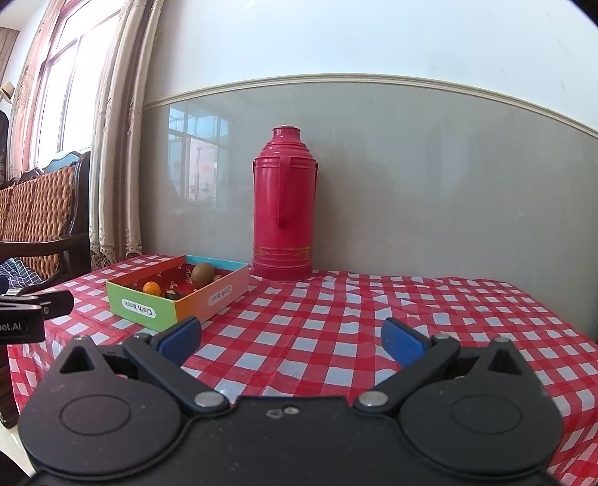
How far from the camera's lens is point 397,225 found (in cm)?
69.3

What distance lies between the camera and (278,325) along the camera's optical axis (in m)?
0.42

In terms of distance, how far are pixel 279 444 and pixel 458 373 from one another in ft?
0.22

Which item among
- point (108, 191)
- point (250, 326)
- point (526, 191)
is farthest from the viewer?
point (108, 191)

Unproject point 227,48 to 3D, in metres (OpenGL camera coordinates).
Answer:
(-0.213, 0.672, -0.718)

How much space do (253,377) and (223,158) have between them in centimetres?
66.8

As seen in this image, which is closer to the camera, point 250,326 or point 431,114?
point 250,326

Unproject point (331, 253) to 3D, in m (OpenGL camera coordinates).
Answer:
(0.107, -0.001, -0.748)

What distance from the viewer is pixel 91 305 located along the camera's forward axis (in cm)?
41.1

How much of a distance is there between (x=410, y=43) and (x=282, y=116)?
45.8 cm

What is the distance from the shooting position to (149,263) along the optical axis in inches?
28.56

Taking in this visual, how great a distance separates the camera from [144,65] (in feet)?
2.33

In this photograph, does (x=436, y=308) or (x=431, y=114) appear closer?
(x=436, y=308)

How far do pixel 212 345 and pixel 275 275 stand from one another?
11.79 inches

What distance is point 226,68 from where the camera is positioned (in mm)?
731

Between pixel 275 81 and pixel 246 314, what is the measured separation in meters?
0.65

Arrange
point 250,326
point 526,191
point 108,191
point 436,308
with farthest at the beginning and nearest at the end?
point 108,191
point 526,191
point 436,308
point 250,326

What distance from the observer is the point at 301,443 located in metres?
0.04

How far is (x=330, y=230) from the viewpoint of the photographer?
29.12 inches

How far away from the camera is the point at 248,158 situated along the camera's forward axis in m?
0.76

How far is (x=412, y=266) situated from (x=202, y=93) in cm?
82.4

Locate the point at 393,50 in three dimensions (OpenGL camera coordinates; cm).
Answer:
(29.2, 58.3, -60.4)

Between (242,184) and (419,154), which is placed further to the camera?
(242,184)
